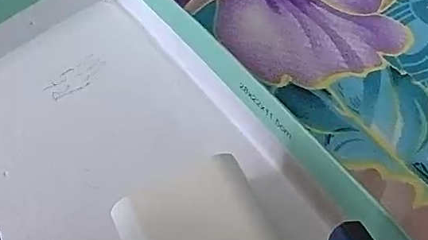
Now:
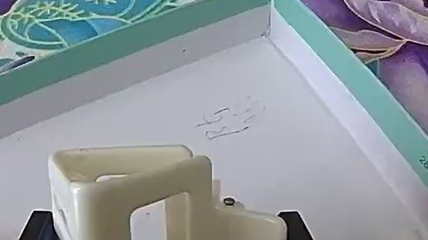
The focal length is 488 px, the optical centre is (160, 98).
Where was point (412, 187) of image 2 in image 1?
[243, 114]
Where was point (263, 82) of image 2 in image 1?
[104, 39]
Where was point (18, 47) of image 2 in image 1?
out of view
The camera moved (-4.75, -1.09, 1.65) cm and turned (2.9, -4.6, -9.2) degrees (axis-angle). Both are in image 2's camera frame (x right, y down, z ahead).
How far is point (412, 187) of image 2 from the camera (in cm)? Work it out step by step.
In image 1: (243, 114)
Lens distortion: too large to triangulate
Depth by eye: about 15.4 cm
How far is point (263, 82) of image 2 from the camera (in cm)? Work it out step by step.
In image 1: (104, 39)
Lens distortion: small
With the camera's turn undone = (104, 39) rotated by (-2.9, 4.6, 9.2) degrees = (152, 59)
Disparity in x = 152 - 263 = -111 px
Pixels from centre = 152 - 160 = -8 px
Depth = (focal length * move right - pixels from centre * move ahead) / disparity = (488 * (-4.75) - (-8) * 1.65) / (-111) = (-2318 - (-13.2)) / (-111) = -2304.8 / (-111) = 20.8 cm
